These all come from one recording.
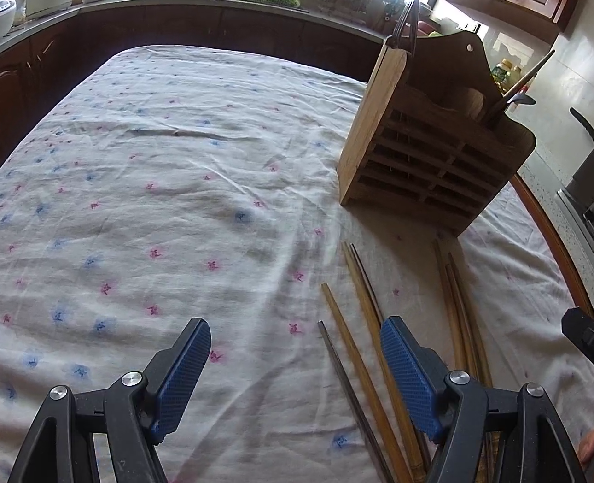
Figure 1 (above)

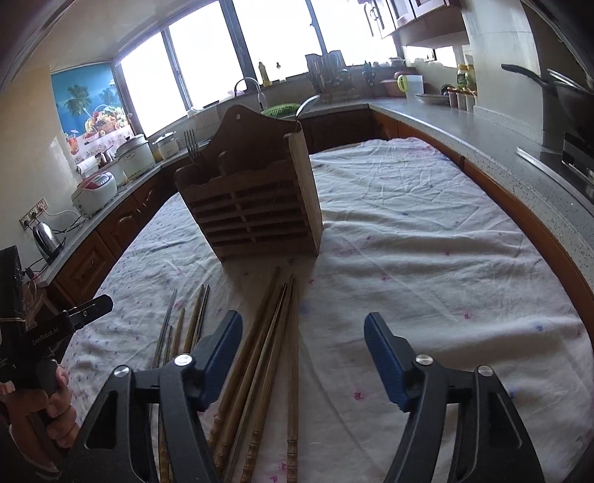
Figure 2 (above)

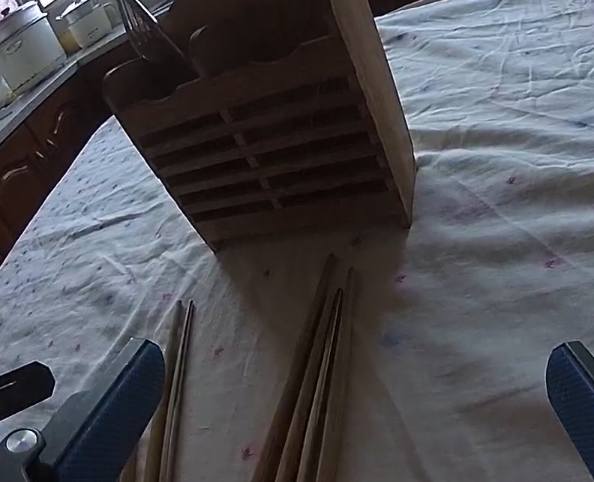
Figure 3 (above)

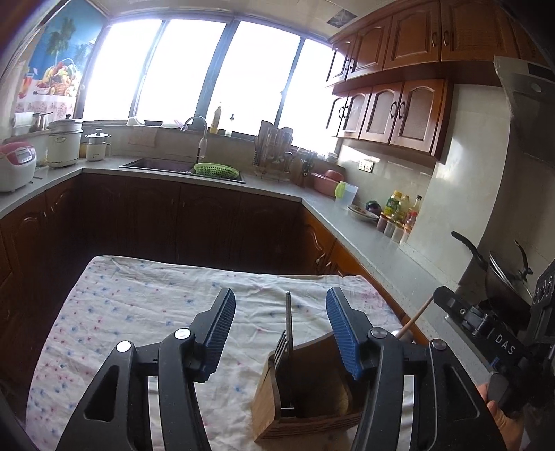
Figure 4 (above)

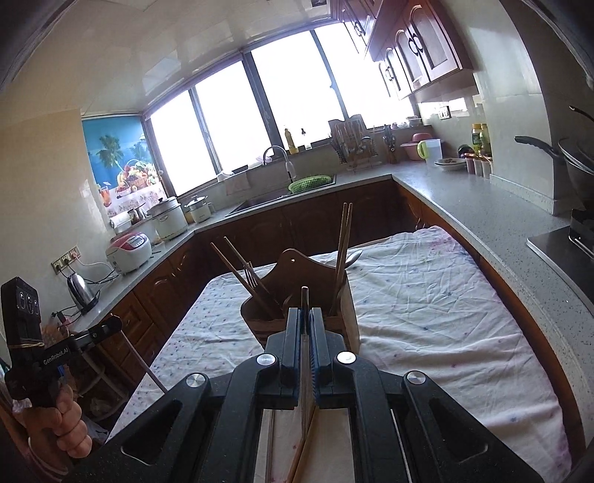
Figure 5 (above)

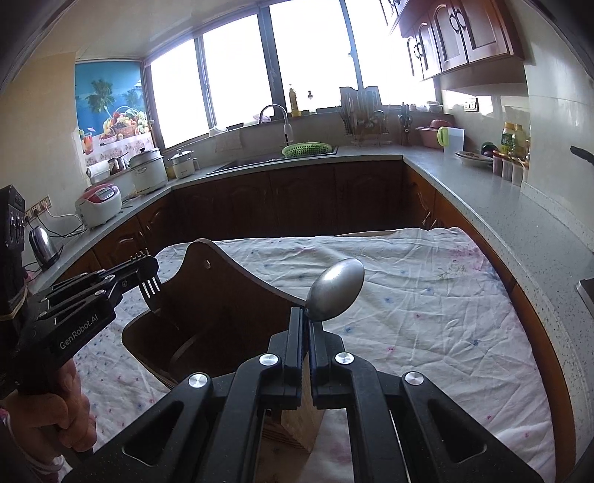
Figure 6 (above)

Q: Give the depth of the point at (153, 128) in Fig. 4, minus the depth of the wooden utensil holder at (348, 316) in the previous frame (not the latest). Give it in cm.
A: 97.5 cm
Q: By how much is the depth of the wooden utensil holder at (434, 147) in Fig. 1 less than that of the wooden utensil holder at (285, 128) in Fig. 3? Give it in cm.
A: 3.7 cm
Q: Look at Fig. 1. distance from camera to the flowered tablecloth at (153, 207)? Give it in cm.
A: 18.4 cm
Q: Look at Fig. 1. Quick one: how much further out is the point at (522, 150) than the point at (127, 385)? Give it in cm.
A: 11.8 cm
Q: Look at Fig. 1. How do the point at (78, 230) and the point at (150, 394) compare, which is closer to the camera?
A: the point at (150, 394)
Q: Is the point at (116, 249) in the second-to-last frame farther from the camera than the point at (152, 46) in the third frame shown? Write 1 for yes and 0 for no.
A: 1
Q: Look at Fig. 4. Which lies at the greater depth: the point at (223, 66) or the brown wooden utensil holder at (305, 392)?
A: the point at (223, 66)
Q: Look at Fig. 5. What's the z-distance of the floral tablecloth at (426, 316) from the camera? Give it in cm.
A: 34.5 cm
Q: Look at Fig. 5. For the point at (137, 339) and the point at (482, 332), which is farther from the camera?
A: the point at (137, 339)
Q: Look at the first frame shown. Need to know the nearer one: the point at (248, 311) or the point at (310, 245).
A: the point at (248, 311)
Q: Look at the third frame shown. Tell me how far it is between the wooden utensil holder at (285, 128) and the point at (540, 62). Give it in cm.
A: 23.6 cm
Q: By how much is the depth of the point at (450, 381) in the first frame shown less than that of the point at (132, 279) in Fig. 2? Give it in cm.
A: 26.8 cm
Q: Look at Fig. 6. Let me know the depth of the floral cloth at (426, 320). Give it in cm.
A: 26.0 cm
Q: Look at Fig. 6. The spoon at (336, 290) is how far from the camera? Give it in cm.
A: 10.3 cm
